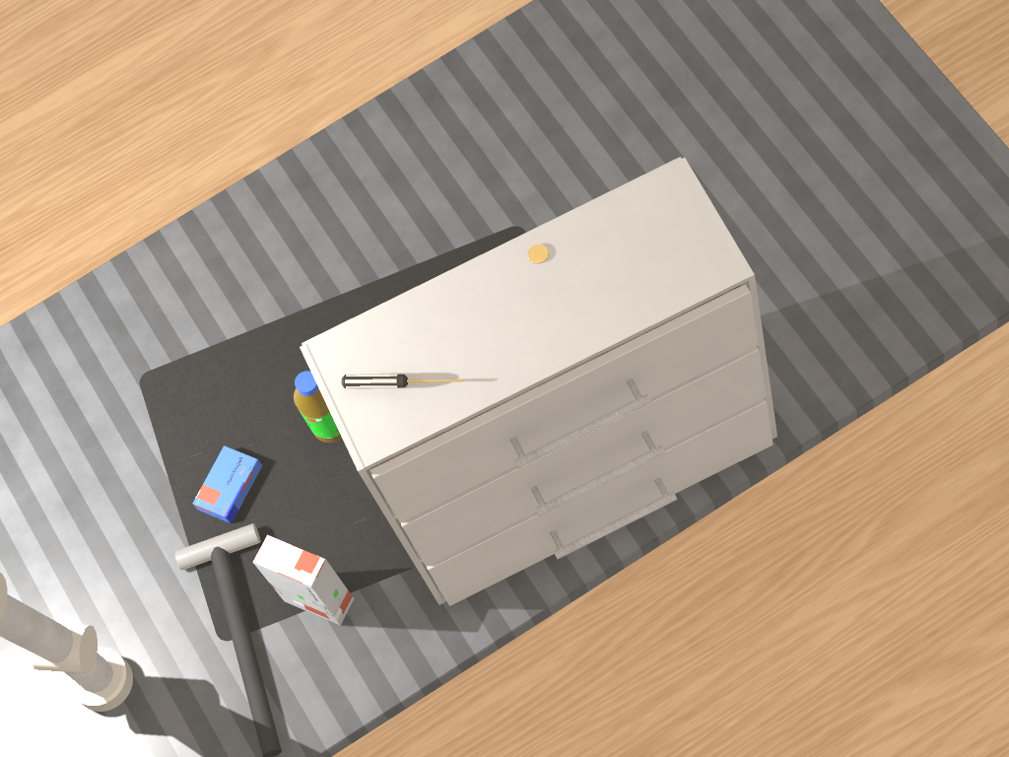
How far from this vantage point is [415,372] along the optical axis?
245.5 centimetres

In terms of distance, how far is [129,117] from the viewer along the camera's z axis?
4065mm

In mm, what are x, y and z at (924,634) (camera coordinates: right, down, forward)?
(652, 397, 3418)

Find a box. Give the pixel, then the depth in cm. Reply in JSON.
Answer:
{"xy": [228, 484], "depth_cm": 292.8}

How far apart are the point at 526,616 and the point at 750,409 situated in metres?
0.39

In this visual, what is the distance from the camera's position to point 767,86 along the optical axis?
307.0 centimetres

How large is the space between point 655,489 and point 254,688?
56.9 centimetres

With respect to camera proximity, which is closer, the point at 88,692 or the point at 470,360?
the point at 470,360

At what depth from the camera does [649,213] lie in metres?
2.49

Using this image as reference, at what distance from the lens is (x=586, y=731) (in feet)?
11.30

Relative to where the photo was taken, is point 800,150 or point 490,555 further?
point 800,150

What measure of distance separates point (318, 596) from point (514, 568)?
255 millimetres

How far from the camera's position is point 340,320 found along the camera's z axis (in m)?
3.03

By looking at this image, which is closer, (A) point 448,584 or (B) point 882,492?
(A) point 448,584

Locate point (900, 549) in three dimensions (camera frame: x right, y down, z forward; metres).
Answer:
(0.625, 0.270, 3.480)

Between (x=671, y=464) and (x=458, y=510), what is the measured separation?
0.31 meters

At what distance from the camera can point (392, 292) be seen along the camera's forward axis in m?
3.03

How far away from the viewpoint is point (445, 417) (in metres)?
2.43
